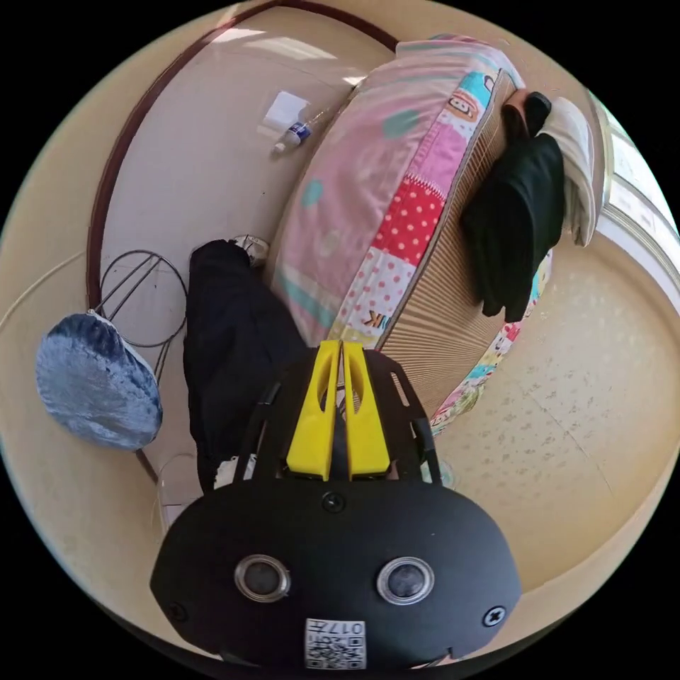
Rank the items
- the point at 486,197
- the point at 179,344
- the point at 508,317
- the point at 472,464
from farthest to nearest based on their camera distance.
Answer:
the point at 472,464 > the point at 179,344 > the point at 508,317 > the point at 486,197

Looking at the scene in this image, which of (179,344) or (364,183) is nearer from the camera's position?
(364,183)

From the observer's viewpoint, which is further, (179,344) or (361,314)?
(179,344)

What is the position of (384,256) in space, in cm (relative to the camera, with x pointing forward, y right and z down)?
(30.2, 6.8, -14.9)

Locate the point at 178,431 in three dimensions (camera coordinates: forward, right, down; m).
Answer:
(1.045, -1.176, 0.601)

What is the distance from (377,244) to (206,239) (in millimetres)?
742

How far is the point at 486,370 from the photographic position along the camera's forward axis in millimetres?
1188

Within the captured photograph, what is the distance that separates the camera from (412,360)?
1.582 feet

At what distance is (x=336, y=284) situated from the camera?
364mm

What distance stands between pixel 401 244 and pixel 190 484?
7.940 feet

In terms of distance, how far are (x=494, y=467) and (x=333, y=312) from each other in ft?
6.501

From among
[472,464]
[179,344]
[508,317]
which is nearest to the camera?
[508,317]

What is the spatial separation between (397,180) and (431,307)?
25.5cm

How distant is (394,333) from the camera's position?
14.59 inches

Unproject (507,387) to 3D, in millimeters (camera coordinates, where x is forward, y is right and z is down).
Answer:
(1287, 1353, 327)

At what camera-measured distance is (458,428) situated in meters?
1.588

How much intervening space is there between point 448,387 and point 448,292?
63.2cm

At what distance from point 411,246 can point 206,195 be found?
0.795 meters

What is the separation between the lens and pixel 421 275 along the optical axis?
320 mm

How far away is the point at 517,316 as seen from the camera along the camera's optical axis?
40.9cm

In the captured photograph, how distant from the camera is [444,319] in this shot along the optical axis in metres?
0.449

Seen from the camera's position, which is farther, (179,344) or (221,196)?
(179,344)

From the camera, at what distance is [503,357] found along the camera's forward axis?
1.295 meters
